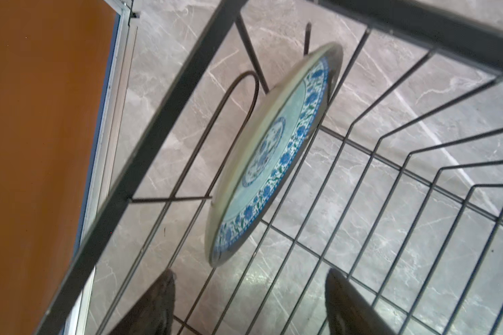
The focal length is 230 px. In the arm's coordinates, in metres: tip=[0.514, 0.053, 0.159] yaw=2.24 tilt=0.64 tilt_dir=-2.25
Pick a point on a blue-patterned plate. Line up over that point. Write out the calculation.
Blue-patterned plate: pixel (253, 155)
Going straight down, the gripper lands at: (271, 229)
Error right in the image ≈ 0.003 m
Error up in the image ≈ 0.050 m
Image right, in the arm's axes = (cos(yaw), sin(yaw)) = (cos(2.24), sin(2.24)) = (-0.620, 0.784)
Image up, in the arm's axes = (-sin(yaw), cos(yaw)) = (-0.784, -0.620)
Move = error right × image right + error up × image up = 0.003 × (-0.620, 0.784) + 0.050 × (-0.784, -0.620) = (-0.041, -0.029) m
New position = tip + move = (0.514, 0.053) + (-0.041, -0.029) = (0.473, 0.024) m
Distance to move = √((-0.041)² + (-0.029)²) = 0.050 m
Lined up already (within 0.02 m)? 0.050 ≥ 0.02, so no
